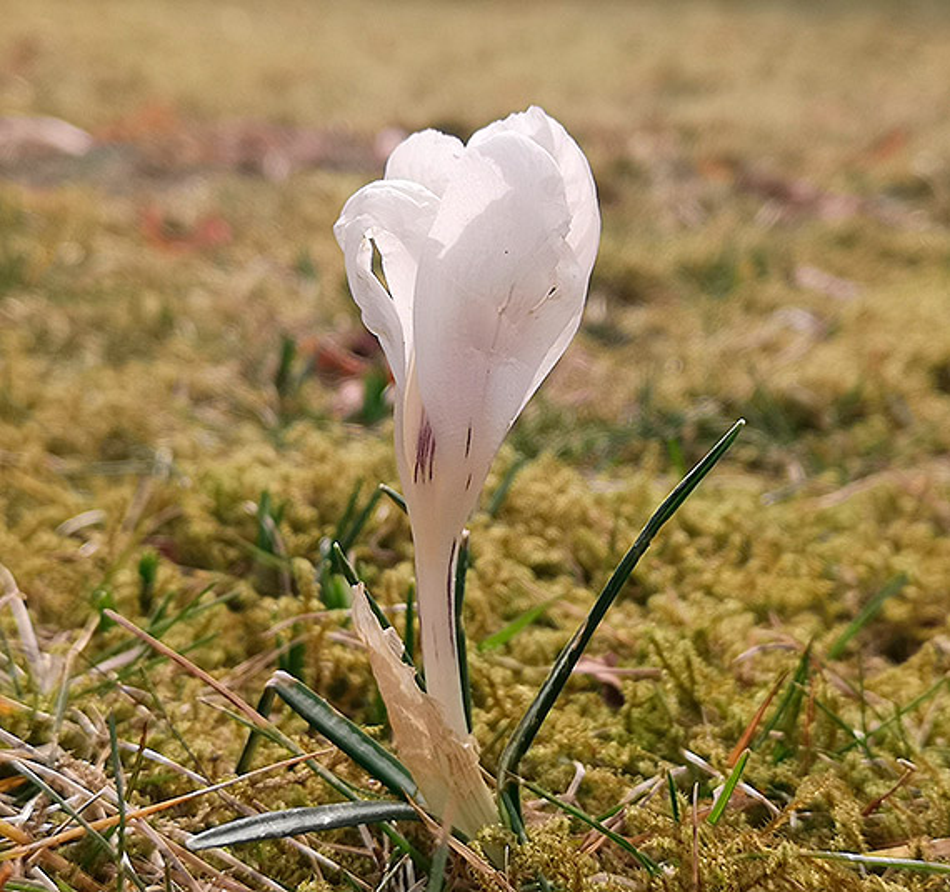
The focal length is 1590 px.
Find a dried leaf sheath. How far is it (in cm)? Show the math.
Location: (424, 729)
Edge pixels: (354, 589), (477, 829)
Span in pixels = sqrt((477 - 354)^2 + (829 - 589)^2) = 270 px
Actual span ≈ 3.9 cm
Depth = focal length * actual span / span in pixels = 1590 * 3.9 / 270 = 23.0 cm
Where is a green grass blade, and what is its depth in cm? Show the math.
Location: (592, 626)
Edge pixels: (502, 812), (735, 422)
Span in pixels = sqrt((735 - 502)^2 + (812 - 422)^2) = 454 px
Actual span ≈ 6.6 cm
Depth = focal length * actual span / span in pixels = 1590 * 6.6 / 454 = 23.1 cm
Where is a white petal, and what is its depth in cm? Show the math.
Location: (490, 309)
Edge pixels: (450, 526), (520, 135)
Span in pixels = sqrt((520 - 450)^2 + (526 - 135)^2) = 397 px
Actual span ≈ 5.3 cm
Depth = focal length * actual span / span in pixels = 1590 * 5.3 / 397 = 21.2 cm
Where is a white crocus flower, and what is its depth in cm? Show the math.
Location: (465, 329)
Edge pixels: (425, 794), (495, 124)
Span in pixels = sqrt((495 - 425)^2 + (794 - 124)^2) = 674 px
Actual span ≈ 9.3 cm
Depth = focal length * actual span / span in pixels = 1590 * 9.3 / 674 = 21.9 cm
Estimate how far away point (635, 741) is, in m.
0.281
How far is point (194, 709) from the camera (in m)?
0.288
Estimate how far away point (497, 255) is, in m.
0.211
